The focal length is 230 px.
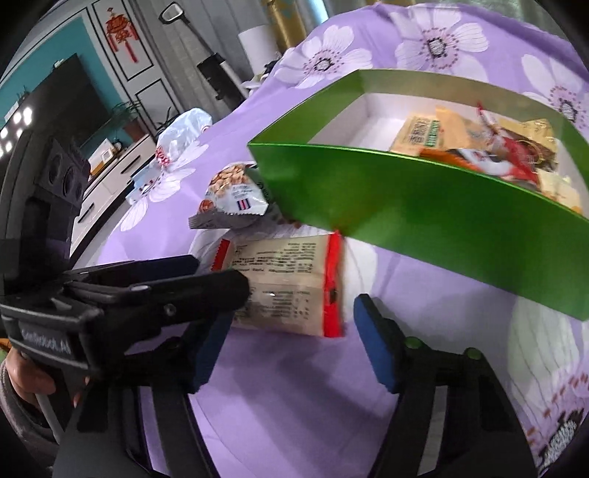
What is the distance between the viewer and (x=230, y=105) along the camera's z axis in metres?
1.141

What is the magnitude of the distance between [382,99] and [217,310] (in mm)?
281

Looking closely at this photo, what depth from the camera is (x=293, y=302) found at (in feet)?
0.406

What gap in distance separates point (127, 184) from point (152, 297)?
2100mm

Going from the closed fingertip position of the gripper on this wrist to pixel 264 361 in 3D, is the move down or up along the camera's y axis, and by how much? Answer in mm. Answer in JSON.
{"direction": "down", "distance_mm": 31}

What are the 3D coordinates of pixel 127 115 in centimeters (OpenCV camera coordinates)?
(-153.0, -113.9, 138.7)

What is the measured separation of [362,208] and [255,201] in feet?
0.237

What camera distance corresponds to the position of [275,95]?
0.416m

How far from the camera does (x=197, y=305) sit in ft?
0.252

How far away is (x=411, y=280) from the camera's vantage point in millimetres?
119

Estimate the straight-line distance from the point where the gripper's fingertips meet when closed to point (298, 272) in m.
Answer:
0.018

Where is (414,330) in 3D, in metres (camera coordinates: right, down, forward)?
(0.062, 0.047, 0.100)

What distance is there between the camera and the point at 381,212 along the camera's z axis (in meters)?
0.114

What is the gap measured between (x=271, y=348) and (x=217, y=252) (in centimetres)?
8.8

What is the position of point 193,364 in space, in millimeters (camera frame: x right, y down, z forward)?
(-35, 43, 63)

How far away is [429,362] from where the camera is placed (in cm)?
6.1

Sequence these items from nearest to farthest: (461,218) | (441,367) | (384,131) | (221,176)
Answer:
(441,367), (461,218), (221,176), (384,131)

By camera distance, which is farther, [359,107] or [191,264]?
[359,107]

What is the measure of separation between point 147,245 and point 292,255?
18.2 cm

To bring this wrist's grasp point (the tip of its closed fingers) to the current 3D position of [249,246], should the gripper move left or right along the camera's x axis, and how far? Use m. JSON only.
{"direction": "left", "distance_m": 0.035}

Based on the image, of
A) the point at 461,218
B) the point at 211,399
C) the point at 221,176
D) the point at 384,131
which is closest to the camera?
the point at 461,218

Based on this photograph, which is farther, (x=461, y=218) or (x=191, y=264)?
(x=191, y=264)

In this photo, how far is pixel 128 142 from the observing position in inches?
59.98

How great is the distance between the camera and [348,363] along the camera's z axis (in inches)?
3.96

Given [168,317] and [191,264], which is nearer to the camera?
[168,317]

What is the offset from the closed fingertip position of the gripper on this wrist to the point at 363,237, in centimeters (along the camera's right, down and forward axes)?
(4.2, -3.8, 1.2)
